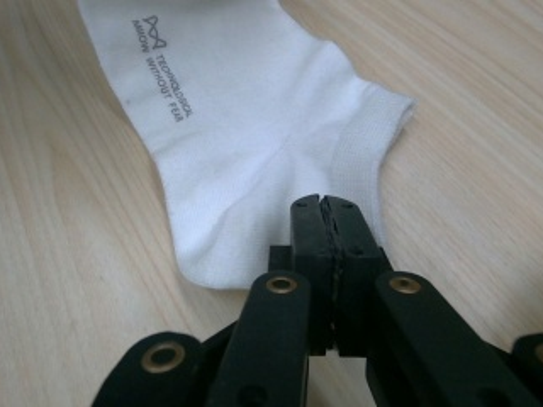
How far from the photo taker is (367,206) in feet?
0.334

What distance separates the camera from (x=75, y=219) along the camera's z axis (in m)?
0.126

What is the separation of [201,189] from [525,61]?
0.138 meters

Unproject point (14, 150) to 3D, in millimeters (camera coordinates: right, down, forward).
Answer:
(-95, -20, 140)

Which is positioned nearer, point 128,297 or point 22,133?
point 128,297

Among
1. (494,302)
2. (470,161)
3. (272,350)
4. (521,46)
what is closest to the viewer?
(272,350)

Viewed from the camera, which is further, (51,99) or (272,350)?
(51,99)

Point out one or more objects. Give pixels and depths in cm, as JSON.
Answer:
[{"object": "flat sock", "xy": [245, 128], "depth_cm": 12.3}]

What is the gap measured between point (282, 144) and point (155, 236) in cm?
5.1

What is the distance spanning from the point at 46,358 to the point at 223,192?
0.226 feet

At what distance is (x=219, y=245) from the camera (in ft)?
0.311

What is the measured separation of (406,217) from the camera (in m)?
0.117

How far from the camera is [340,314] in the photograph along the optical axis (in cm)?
7.3

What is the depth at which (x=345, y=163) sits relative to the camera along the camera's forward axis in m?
0.104

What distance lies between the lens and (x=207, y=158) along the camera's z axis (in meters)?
0.114

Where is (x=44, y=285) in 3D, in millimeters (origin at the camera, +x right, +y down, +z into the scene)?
(-70, 25, 117)

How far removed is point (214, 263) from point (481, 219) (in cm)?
8.5

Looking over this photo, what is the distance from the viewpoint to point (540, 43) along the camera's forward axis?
14.7 centimetres
